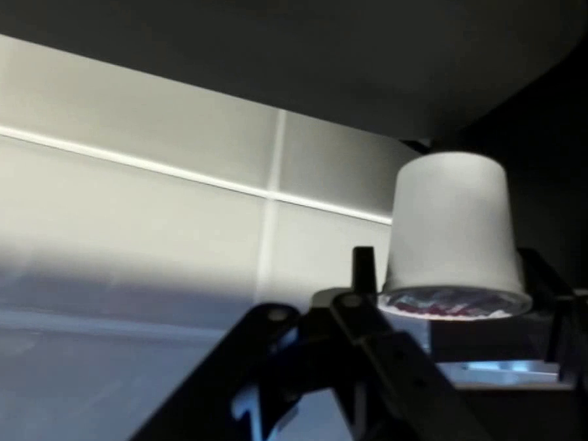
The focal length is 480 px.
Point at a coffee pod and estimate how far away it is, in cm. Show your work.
Pixel: (454, 217)
Edges: (455, 152), (455, 320)
Apparent span = 320 - 152 = 168 px
True span ≈ 5.8 cm
Depth = focal length × true span / apparent span = 480 × 5.8 / 168 = 16.6 cm
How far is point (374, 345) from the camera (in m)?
0.10
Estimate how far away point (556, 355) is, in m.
0.13
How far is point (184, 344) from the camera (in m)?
0.30
